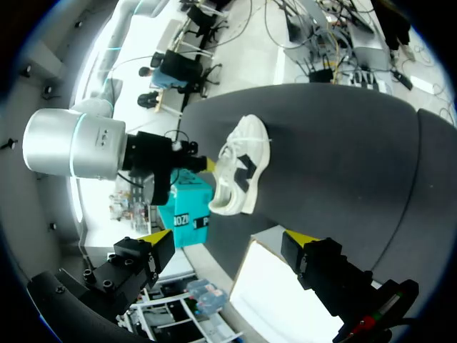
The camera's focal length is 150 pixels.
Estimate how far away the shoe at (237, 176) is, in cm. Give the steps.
True size: about 27.5 cm
Edge pixels: (225, 214), (257, 117)
Size in the image = sqrt((257 - 225)^2 + (214 - 117)^2) = 102 px
Distance from the camera = focal length * true size / size in the image = 150 * 27.5 / 102 = 40.4 cm
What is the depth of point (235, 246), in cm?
49.7
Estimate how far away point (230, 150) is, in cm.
38.2
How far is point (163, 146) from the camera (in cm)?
22.2
